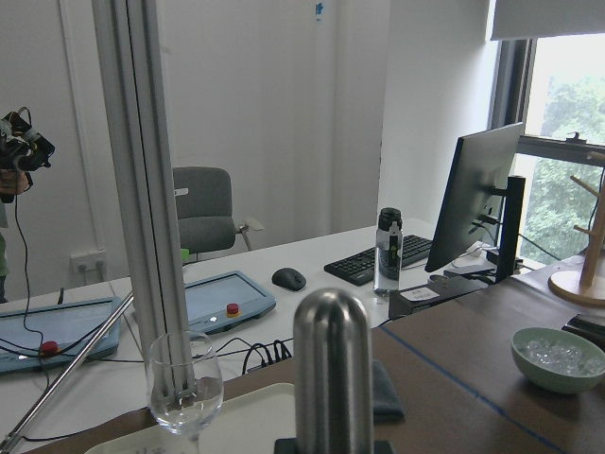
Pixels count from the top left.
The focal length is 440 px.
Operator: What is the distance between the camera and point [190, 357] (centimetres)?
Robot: 44.1
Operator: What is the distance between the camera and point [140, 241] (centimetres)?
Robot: 54.3
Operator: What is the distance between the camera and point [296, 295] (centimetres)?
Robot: 118.3
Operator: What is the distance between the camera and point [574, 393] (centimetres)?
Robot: 67.3
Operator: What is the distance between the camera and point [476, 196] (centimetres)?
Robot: 107.2
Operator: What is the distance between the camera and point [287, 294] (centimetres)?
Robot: 119.1
